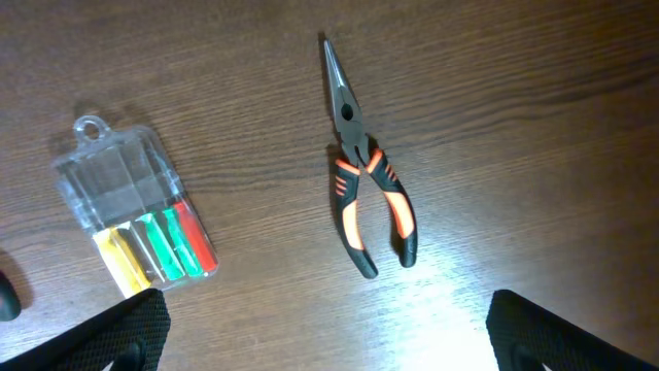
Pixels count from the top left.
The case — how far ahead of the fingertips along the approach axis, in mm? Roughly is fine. approximately 135 mm
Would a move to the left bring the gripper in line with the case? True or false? true
